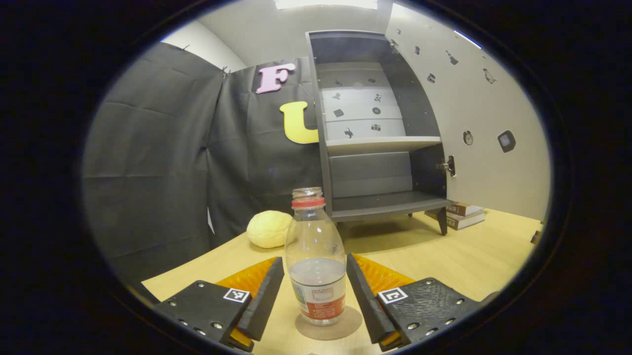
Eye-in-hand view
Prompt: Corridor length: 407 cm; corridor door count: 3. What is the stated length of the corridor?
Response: 407 cm

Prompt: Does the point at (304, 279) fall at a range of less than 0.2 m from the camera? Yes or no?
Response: Yes

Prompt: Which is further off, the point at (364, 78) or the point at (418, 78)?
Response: The point at (364, 78)

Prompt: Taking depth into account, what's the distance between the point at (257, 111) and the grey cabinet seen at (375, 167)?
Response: About 0.787 m

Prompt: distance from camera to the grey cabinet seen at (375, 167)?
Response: About 0.630 m

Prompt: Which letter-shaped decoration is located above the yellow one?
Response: The pink letter F is located above the yellow one.

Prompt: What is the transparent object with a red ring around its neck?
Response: It is a bottle.

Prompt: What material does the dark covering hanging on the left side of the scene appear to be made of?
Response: It appears to be made of fabric.

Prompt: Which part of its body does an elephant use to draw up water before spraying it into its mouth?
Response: An elephant uses its trunk to draw up water.

